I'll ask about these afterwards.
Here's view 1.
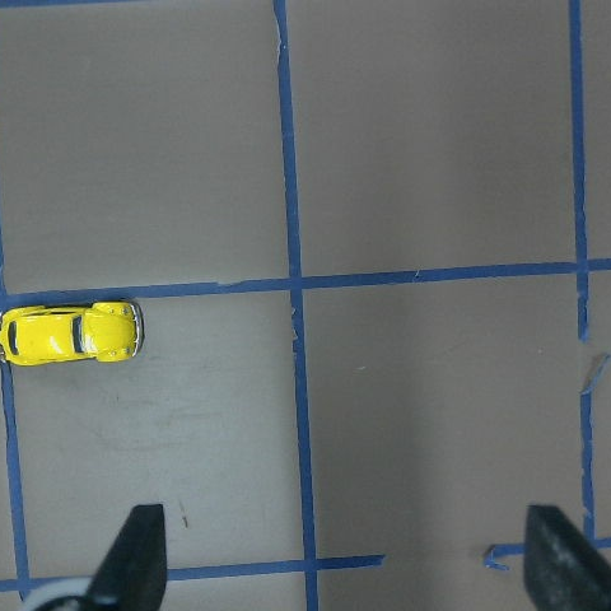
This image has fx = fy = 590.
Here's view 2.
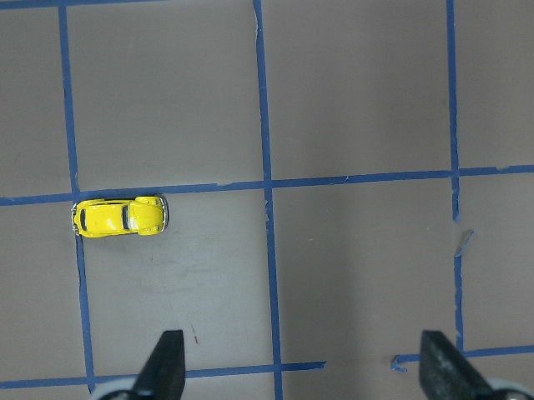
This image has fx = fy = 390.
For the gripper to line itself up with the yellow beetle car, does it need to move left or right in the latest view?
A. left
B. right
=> A.
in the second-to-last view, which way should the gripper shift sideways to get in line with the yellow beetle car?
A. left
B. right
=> A.
